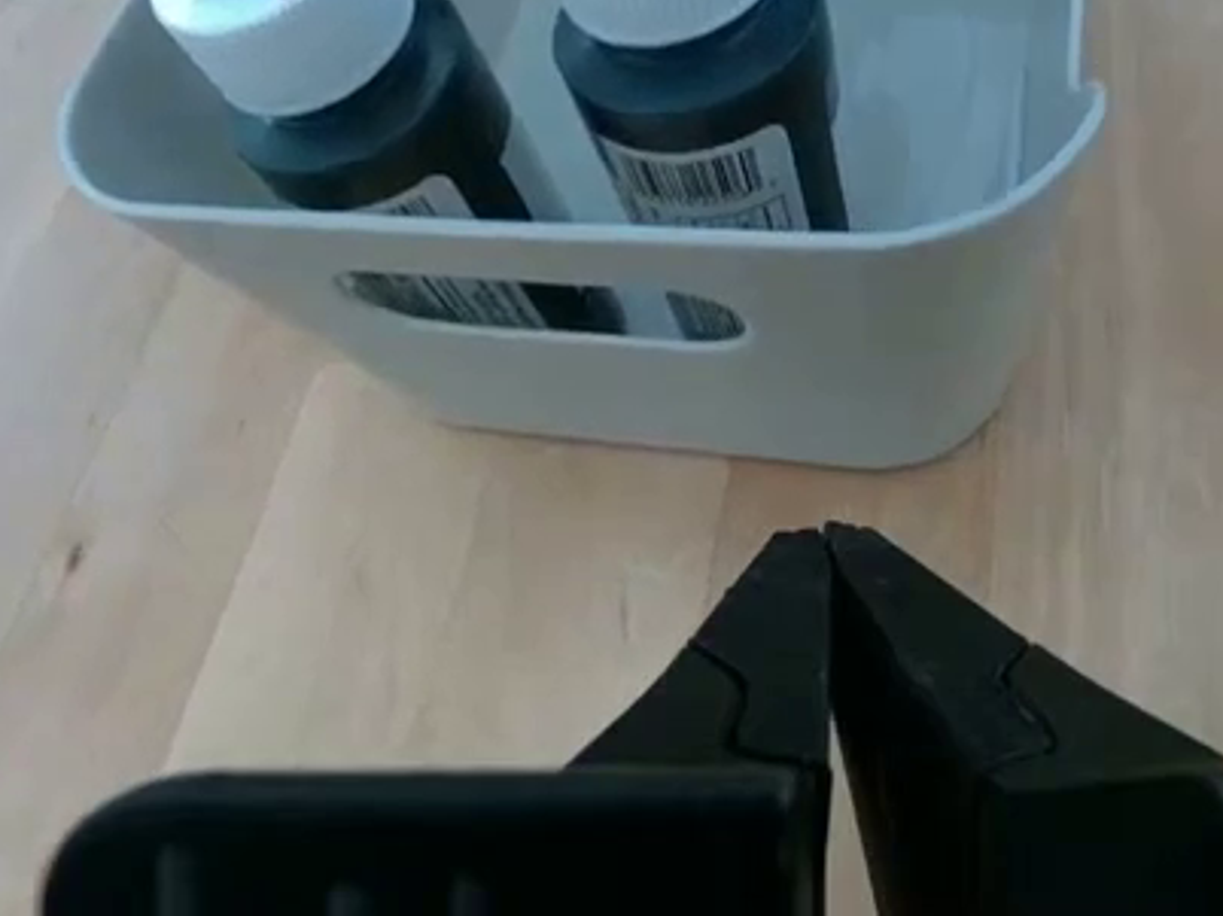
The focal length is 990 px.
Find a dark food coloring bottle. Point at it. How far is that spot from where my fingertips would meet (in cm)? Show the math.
Where the fingertips would meet: at (814, 552), depth ≈ 11.0 cm
Dark food coloring bottle: at (692, 34), depth ≈ 11.0 cm
Forward = object depth − fingertip depth = 11.0 − 11.0 = 0.0 cm
Right of the fingertips ≈ -1.4 cm
Down from the fingertips ≈ -5.8 cm
Straight-line distance = √(forward² + right² + down²) = √(0.0² + (-1.4)² + (-5.8)²) = 6.0 cm
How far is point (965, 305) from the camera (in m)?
0.115
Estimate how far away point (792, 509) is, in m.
0.174
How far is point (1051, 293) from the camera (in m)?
0.183
